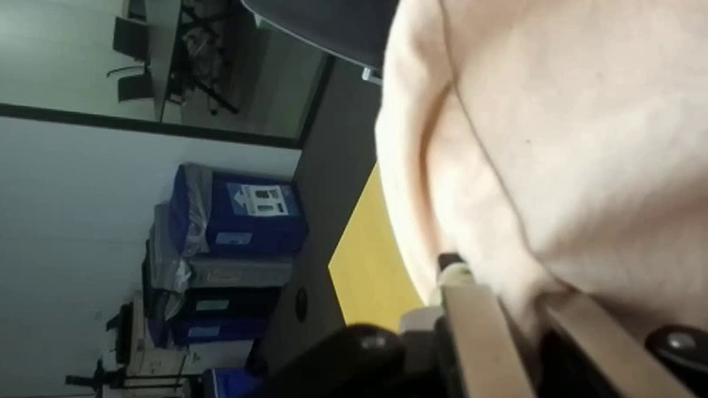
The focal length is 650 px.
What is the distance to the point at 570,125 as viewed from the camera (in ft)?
0.45

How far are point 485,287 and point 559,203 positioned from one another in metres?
0.02

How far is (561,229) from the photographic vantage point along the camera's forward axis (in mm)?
126

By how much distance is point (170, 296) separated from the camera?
4.30 metres

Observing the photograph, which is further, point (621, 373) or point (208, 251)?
point (208, 251)

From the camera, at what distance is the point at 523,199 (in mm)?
134

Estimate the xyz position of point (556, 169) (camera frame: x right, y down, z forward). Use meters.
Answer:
(0.042, -0.006, 0.132)

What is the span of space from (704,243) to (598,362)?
46 millimetres

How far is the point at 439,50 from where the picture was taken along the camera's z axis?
0.14 meters

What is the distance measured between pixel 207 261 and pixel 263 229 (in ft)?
1.37

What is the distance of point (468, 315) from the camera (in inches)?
4.86

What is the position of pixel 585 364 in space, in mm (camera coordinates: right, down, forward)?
(40, 29, 110)

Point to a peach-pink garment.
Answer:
(636, 108)

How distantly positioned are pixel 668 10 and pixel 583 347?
75 millimetres

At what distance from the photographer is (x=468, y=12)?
0.14m

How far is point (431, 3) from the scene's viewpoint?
0.14 m

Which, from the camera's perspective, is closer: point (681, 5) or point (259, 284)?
point (681, 5)

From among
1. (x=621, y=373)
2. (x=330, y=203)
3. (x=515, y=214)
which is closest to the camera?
(x=621, y=373)
